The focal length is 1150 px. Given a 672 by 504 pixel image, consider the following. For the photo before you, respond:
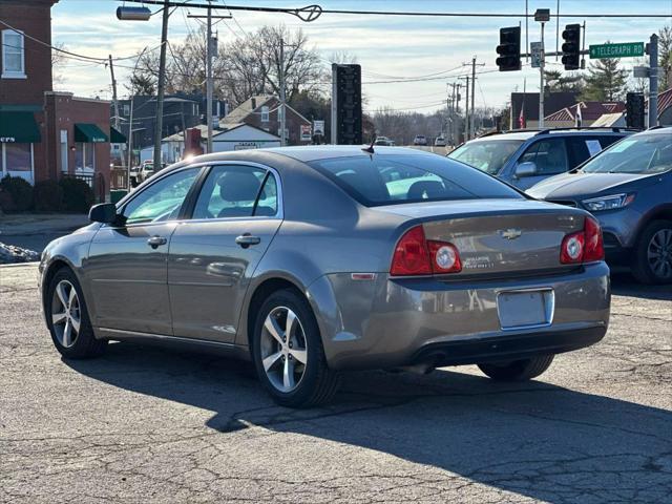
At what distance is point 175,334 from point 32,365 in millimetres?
1441

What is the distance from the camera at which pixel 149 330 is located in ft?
26.5

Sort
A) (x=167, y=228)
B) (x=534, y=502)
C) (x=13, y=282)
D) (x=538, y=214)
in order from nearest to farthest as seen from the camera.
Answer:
(x=534, y=502), (x=538, y=214), (x=167, y=228), (x=13, y=282)

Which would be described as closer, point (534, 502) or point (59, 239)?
point (534, 502)

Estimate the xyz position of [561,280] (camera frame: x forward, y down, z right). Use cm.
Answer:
(672, 17, 131)

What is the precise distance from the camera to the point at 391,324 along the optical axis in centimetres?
632

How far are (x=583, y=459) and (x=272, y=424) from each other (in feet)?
5.91

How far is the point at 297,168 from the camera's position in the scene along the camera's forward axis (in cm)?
726

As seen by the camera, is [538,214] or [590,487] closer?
[590,487]

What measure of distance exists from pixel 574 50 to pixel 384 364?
29540 mm

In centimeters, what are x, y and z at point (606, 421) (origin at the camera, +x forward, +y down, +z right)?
(654, 96, 153)

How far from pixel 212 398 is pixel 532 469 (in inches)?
99.4

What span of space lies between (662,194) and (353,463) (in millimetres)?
8096

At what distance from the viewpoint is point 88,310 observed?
8.59 metres

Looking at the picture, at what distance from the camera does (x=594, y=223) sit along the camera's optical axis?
7059mm

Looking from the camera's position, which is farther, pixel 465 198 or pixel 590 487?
pixel 465 198

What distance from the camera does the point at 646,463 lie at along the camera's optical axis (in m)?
5.65

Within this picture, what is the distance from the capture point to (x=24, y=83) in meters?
43.4

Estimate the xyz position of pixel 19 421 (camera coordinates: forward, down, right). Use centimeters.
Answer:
(678, 100, -186)

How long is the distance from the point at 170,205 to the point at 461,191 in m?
2.16

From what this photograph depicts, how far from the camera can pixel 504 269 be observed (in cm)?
656

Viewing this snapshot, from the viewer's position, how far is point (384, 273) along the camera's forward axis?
635 cm

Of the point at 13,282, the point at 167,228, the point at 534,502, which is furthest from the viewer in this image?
the point at 13,282
